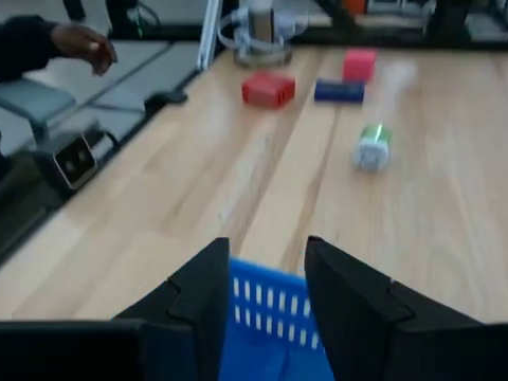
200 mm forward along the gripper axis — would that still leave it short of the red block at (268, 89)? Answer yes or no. Yes.
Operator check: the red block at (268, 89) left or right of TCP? Should be right.
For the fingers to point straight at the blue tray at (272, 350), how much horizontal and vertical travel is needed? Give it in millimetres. 13 mm right and 106 mm down to line up with the blue tray.
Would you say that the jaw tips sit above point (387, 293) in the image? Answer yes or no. Yes.
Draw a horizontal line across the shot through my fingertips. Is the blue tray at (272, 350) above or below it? In the shot, the blue tray at (272, 350) is below the fingertips.
